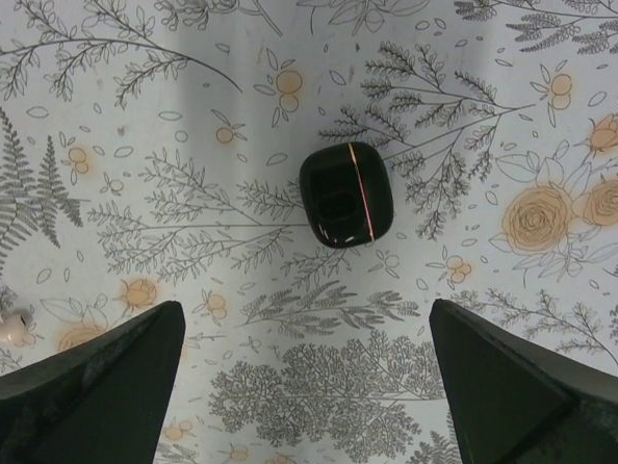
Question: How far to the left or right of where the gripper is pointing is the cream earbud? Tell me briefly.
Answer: Approximately 17.7 cm left.

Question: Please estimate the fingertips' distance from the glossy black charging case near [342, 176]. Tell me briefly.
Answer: Something like 9.3 cm.

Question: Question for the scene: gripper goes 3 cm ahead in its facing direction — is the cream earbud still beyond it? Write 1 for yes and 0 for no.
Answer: 1

